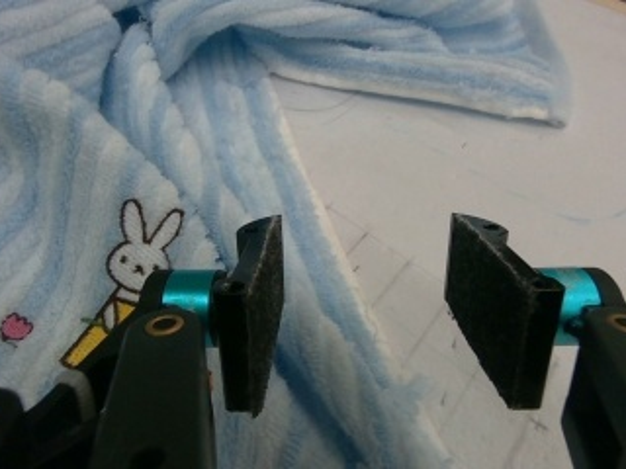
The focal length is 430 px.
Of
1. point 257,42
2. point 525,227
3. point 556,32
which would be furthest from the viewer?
point 556,32

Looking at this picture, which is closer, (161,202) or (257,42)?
(161,202)

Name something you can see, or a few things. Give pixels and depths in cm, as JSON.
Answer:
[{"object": "towel", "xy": [34, 147], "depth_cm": 13.9}]

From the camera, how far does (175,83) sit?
200 mm

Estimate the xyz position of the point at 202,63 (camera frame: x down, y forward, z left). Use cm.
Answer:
(-8.4, 20.8, 5.4)

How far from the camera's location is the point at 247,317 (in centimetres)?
7.2

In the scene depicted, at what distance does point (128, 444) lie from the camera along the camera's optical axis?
0.154ft

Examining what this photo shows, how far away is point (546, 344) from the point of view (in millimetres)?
73

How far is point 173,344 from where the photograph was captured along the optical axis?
6.3 centimetres

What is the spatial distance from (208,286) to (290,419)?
0.044 meters

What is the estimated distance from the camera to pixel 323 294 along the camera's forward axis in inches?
5.13

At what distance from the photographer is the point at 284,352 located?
0.378 feet

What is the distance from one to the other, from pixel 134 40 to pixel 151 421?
0.620 ft

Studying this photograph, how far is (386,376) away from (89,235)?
0.308 ft

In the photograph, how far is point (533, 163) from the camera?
192 mm

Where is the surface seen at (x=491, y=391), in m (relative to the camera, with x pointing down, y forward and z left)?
(0.050, 0.132, -0.056)

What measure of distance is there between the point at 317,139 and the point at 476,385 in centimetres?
12.0

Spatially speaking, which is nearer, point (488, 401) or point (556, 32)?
point (488, 401)
